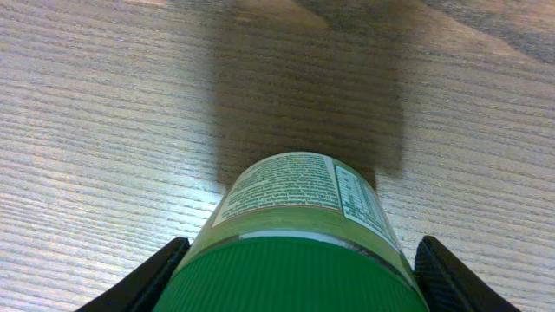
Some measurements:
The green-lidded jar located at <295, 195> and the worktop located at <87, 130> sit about 10 cm from each other.
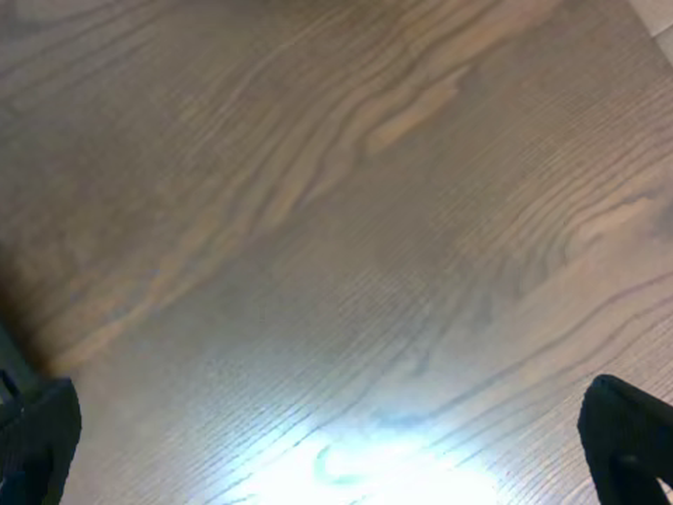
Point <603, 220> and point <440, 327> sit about 18 cm from each other.
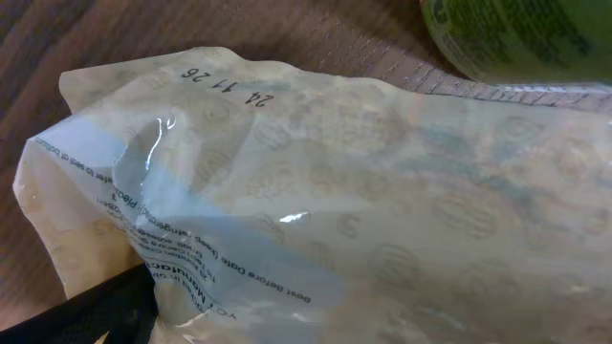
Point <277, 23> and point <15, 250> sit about 13 cm from each other.
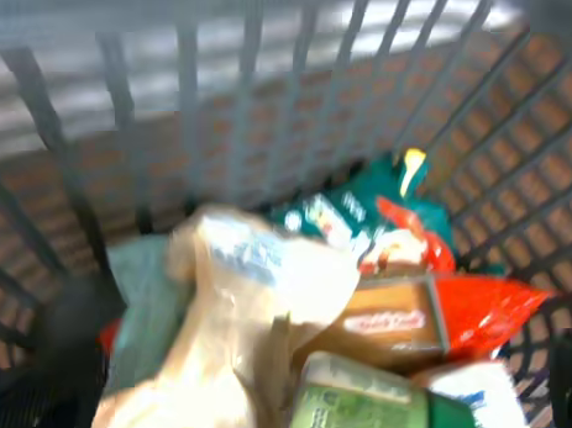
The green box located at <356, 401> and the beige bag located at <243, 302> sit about 8 cm from each other.
